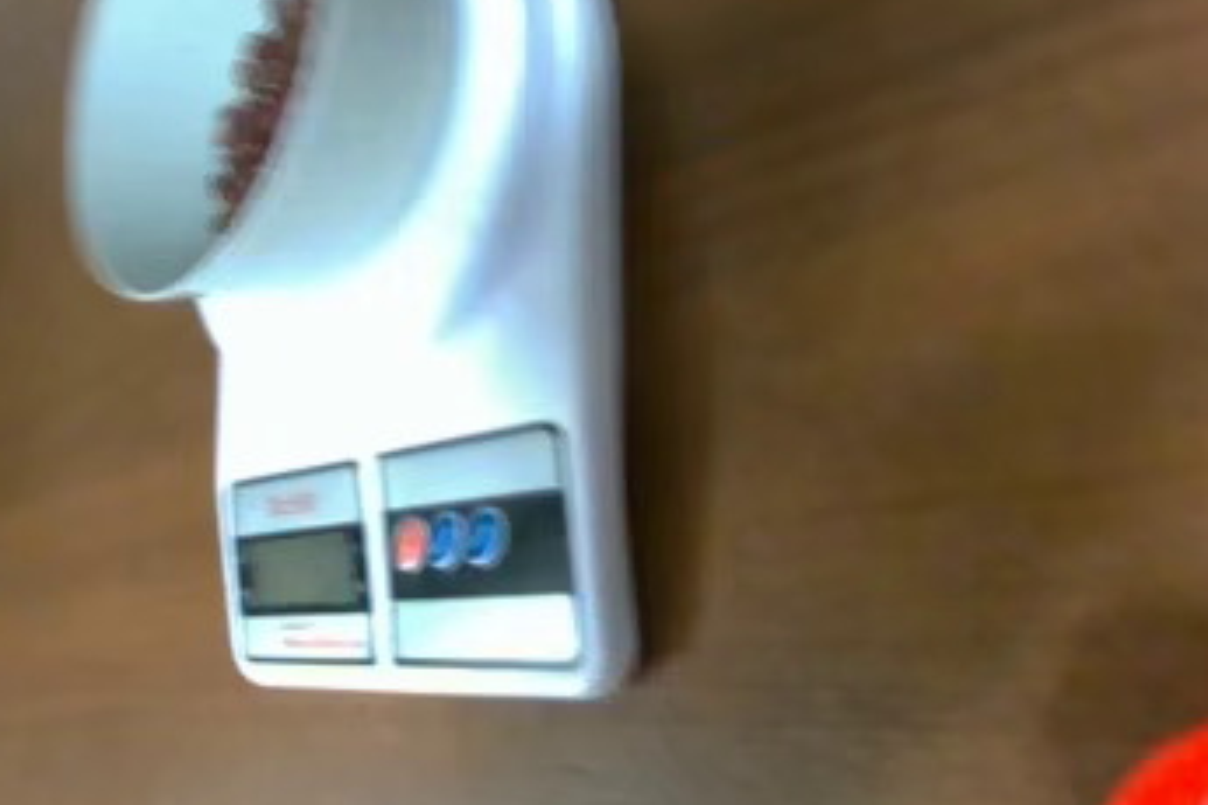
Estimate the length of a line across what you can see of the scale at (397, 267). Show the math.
Physical span ≈ 12.3 cm
Opposite edges: (109, 290), (617, 273)
Span in pixels = √((617 - 109)² + (290 - 273)²) = 508 px
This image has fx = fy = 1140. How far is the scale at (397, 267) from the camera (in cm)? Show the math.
Depth = focal length × physical span / span in pixels = 1140 × 12.3 / 508 = 27.6 cm
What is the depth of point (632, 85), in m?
0.279
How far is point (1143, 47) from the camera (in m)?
0.194
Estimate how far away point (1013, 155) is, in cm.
20.9
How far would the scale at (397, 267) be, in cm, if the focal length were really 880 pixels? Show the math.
Depth = focal length × physical span / span in pixels = 880 × 12.3 / 508 = 21.3 cm
